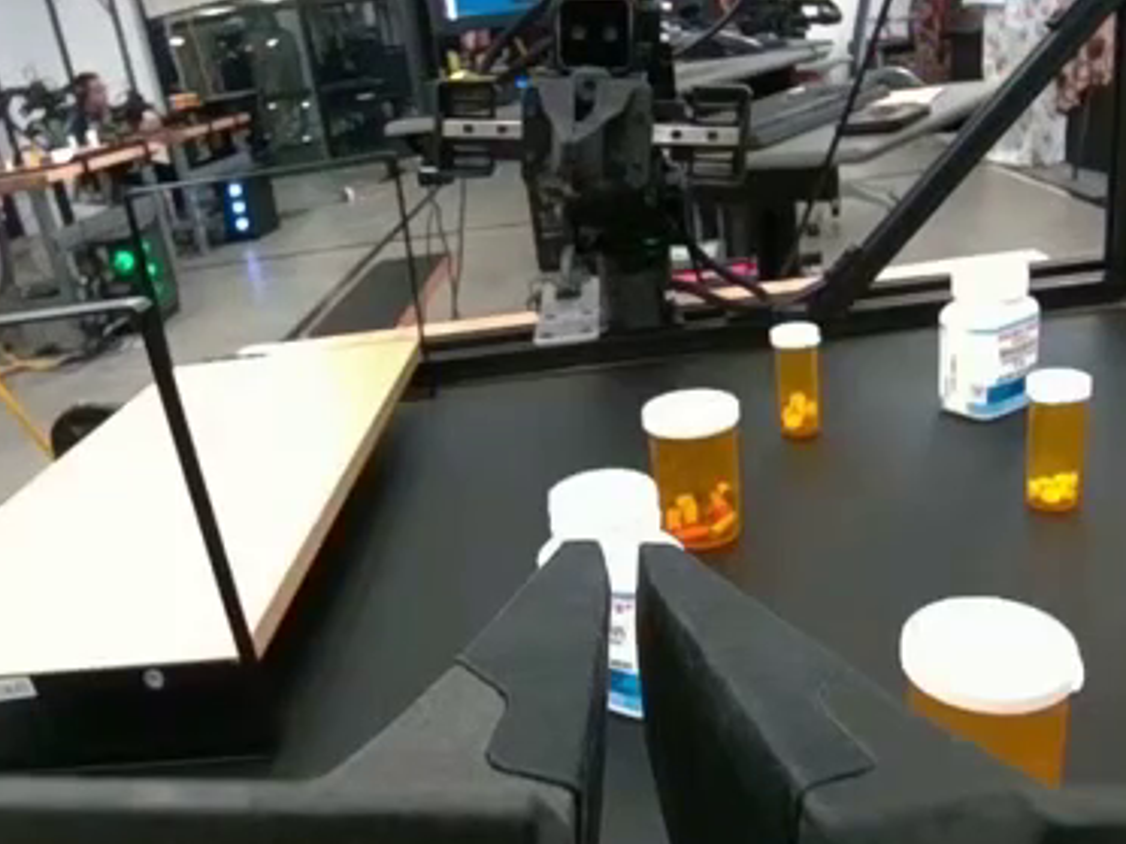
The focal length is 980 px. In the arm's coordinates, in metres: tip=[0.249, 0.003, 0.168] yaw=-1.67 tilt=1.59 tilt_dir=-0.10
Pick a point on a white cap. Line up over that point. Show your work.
White cap: pixel (988, 654)
Where the gripper would land: below the picture
Error right in the picture ≈ 0.099 m
Error up in the picture ≈ 0.131 m
Picture right, in the arm's axes = (cos(yaw), sin(yaw)) = (cos(-1.67), sin(-1.67)) = (-0.099, -0.995)
Picture up, in the arm's axes = (-sin(yaw), cos(yaw)) = (0.995, -0.099)
Move = error right × picture right + error up × picture up = 0.099 × (-0.099, -0.995) + 0.131 × (0.995, -0.099) = (0.121, -0.111) m
Target = tip + move = (0.249, 0.003) + (0.121, -0.111) = (0.370, -0.108) m
Distance to move = √(0.121² + (-0.111)²) = 0.164 m
Already lined up (within 0.02 m)? 0.164 ≥ 0.02, so no
